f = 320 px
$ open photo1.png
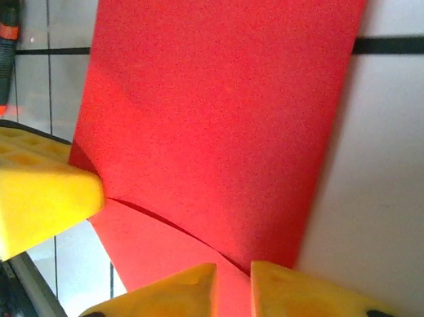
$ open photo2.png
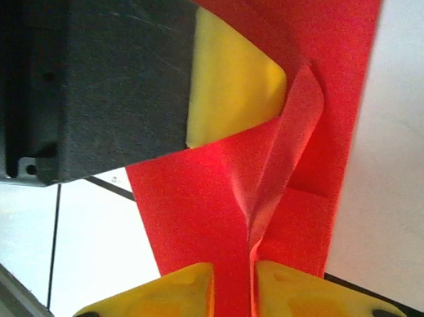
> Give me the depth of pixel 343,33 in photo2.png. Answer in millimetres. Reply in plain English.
I'd say 99 mm.
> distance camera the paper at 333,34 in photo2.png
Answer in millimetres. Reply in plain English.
The camera is 101 mm from the paper at 333,34 in photo2.png.
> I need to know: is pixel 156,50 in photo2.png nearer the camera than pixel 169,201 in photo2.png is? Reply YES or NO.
YES
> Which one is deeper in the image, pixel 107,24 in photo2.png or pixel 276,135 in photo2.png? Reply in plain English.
That's pixel 276,135 in photo2.png.
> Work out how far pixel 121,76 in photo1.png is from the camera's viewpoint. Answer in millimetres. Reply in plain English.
It's about 128 mm away.
